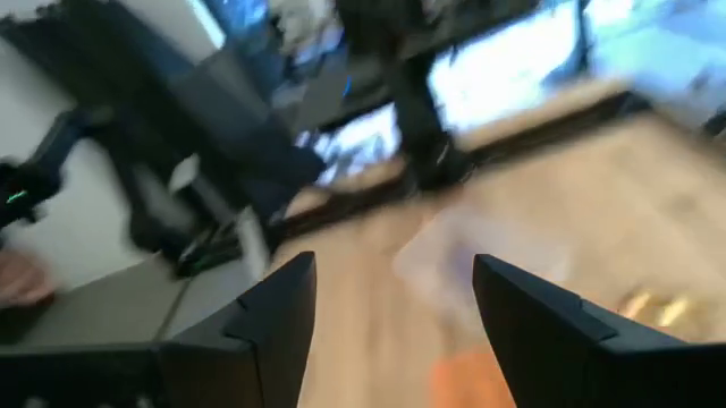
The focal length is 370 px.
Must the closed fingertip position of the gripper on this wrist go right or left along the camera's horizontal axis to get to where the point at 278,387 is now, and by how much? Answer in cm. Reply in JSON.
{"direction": "left", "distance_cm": 2.8}

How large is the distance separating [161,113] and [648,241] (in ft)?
2.363

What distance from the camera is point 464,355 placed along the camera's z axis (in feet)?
1.402

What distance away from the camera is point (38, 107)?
91.95 inches

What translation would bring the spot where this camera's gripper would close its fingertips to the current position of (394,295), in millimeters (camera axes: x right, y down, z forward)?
(25, 117, 434)

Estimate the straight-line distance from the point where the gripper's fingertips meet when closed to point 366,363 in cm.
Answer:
41.3

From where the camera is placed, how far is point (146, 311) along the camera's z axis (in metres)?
2.271

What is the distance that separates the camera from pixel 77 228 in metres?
2.615

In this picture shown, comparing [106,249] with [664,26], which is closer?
[664,26]

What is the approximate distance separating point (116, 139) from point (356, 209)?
496mm

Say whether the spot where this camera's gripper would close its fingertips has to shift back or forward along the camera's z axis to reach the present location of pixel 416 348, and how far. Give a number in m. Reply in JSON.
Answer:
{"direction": "forward", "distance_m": 0.352}

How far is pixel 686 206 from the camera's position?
0.452 meters

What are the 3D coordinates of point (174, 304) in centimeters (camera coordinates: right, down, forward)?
(-117.8, 60.7, 219.4)

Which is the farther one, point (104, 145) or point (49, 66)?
point (49, 66)

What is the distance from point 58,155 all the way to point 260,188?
32.9 centimetres

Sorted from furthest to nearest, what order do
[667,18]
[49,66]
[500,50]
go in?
[500,50], [667,18], [49,66]

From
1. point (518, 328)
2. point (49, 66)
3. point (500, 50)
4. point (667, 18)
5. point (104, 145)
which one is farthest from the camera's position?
point (500, 50)

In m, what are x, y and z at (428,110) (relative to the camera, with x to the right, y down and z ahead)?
(0.098, -0.157, 0.618)

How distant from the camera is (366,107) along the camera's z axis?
103.4 cm

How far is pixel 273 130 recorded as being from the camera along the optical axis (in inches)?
84.11

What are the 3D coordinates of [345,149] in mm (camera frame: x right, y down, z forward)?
(-177, -394, 2659)

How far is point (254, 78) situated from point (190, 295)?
1340 mm

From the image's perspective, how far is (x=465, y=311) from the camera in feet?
1.541

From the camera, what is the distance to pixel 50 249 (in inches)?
101.93

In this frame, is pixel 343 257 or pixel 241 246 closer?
pixel 343 257

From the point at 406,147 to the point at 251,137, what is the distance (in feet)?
5.231

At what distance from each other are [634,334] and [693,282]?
1.445 ft
